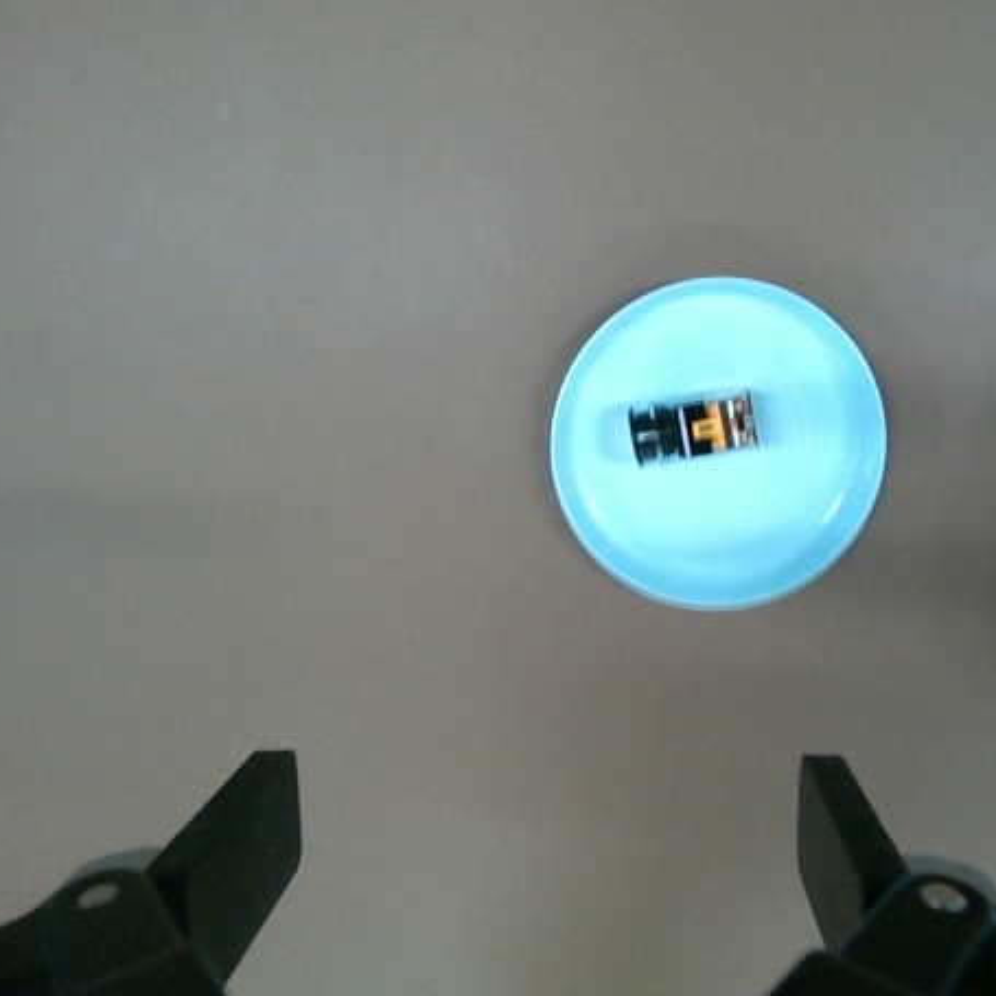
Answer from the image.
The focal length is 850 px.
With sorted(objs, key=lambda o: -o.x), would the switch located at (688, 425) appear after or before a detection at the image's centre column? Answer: before
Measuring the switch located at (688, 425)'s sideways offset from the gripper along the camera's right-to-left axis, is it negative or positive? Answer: negative
